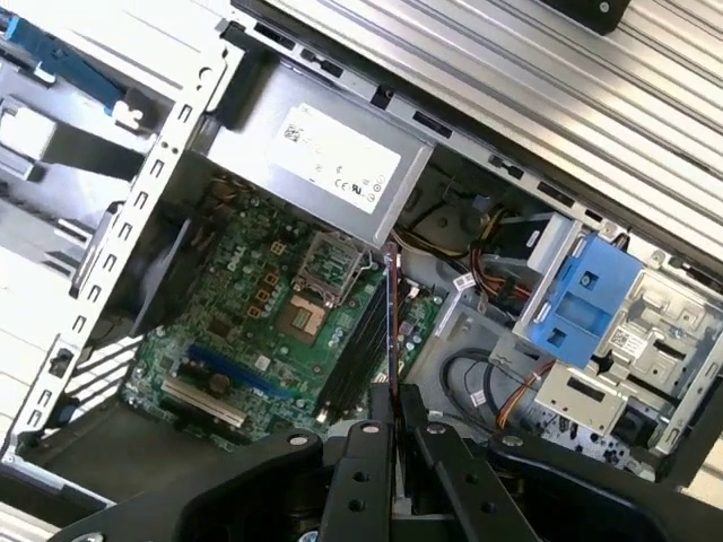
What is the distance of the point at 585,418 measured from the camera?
1.014 feet

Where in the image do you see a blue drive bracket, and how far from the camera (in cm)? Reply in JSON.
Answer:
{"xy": [588, 295], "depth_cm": 29.2}

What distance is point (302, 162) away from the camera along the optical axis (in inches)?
11.45

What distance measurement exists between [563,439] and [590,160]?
27.6 centimetres

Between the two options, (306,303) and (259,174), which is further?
(306,303)

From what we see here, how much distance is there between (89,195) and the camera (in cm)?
43.2

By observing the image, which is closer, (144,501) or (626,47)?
(144,501)

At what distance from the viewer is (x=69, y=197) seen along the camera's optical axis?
43.2 cm

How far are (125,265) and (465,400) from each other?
0.347 meters

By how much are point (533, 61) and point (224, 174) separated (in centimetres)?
32.1

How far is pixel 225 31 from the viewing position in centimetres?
27.0

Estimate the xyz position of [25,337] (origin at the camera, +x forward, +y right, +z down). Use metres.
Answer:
(0.448, -0.342, 0.062)

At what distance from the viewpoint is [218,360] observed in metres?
0.440

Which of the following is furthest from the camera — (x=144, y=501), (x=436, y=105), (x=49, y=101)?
(x=49, y=101)

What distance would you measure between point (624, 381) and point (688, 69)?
344 millimetres

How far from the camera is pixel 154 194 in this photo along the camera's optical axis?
27.5 centimetres

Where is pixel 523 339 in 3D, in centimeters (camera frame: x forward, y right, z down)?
(31.0, 11.2, 4.4)

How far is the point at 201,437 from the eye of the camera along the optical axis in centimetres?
45.2

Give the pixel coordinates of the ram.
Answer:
(390,321)
